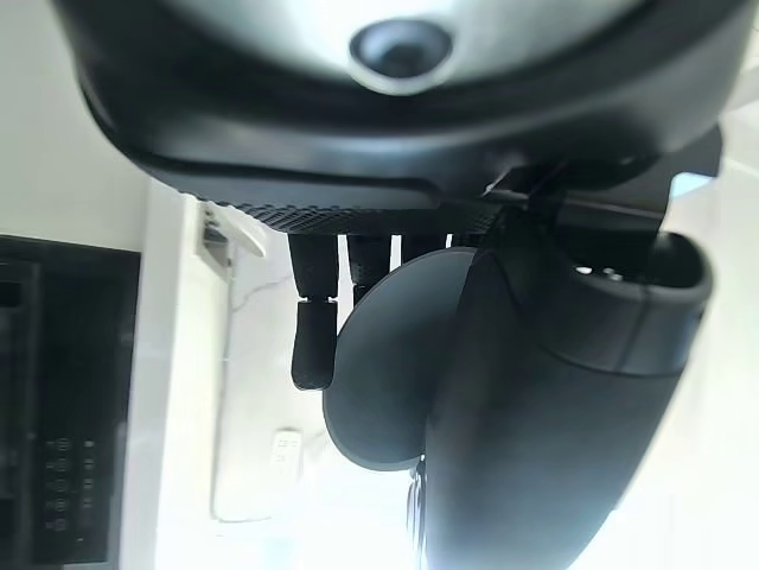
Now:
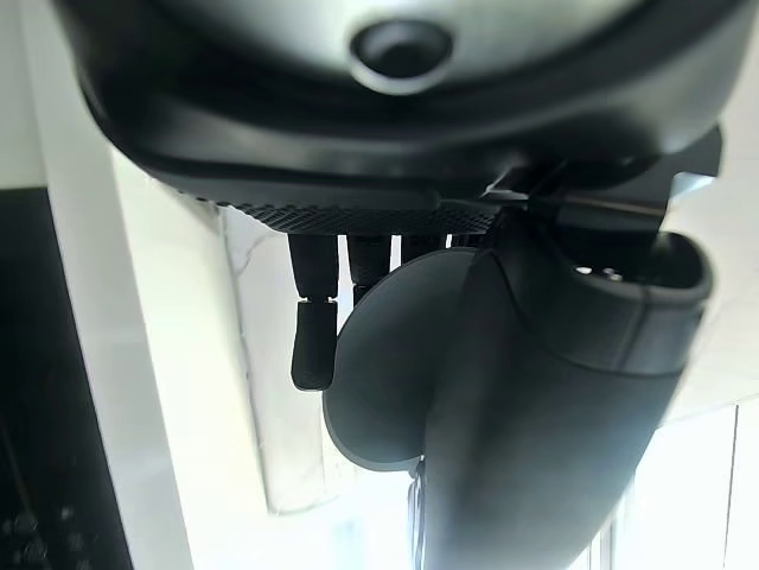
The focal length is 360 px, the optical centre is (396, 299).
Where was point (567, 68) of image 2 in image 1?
on the gripper
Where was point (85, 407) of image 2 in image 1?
[119, 375]
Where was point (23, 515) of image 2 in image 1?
[55, 439]
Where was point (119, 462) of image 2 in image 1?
[131, 413]
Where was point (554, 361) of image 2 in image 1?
on the gripper
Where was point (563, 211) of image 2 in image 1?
on the gripper
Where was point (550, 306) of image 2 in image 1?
on the gripper
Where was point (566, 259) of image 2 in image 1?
on the gripper
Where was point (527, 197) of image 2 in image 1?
on the gripper
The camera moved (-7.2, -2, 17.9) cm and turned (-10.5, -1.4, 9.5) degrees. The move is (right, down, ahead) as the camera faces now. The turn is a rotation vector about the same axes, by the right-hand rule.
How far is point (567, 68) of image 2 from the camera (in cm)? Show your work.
Same point in image 1: it moves with the camera, so can't triangulate
Estimated depth: about 4.5 cm
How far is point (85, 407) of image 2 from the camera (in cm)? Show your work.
Same point in image 1: (119, 375)
Lens distortion: small
Corrected for the turn = (119, 375) rotated by (10.5, 1.4, -9.5) degrees = (151, 349)
Shift in x = 151 - 85 = 66 px
Pixels from centre = 151 - 396 = -245 px
Depth = (focal length * move right - pixels from centre * move ahead) / shift = (360 * (-7.2) - (-245) * 17.9) / 66 = (-2592 - (-4385.5)) / 66 = 1793.5 / 66 = 27.2 cm
